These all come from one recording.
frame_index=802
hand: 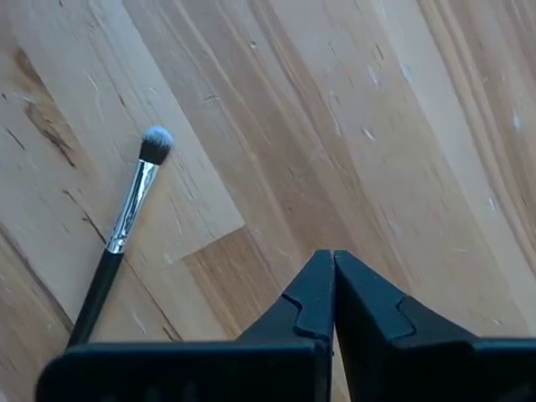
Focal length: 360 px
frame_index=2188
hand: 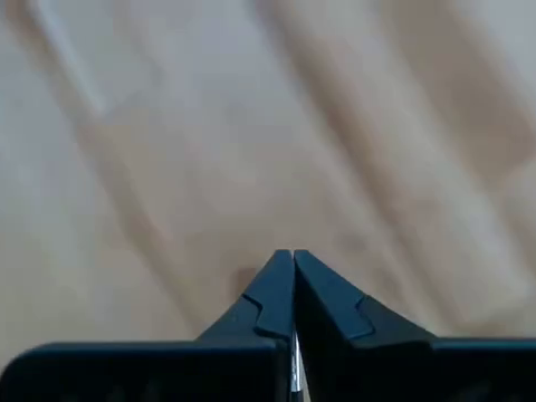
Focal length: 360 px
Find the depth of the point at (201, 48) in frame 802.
156 millimetres
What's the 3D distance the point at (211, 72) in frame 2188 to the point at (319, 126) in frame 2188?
54 millimetres
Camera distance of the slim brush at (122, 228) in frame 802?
160 millimetres
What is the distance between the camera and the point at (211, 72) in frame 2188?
162 millimetres
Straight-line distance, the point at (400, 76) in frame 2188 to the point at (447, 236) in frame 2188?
75 millimetres
